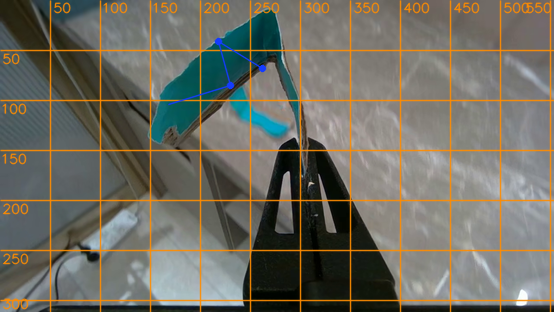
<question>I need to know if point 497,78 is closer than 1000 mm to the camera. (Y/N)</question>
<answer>Y</answer>
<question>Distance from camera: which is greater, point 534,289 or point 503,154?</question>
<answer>Point 503,154</answer>
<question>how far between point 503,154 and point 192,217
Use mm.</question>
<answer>About 1085 mm</answer>
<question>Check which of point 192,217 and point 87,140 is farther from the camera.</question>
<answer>Point 192,217</answer>
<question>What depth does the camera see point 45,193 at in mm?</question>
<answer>About 888 mm</answer>
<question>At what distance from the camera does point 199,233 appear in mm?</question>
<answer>About 1151 mm</answer>
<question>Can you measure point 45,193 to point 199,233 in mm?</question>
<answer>About 533 mm</answer>
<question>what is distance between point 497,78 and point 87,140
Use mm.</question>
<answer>About 1089 mm</answer>
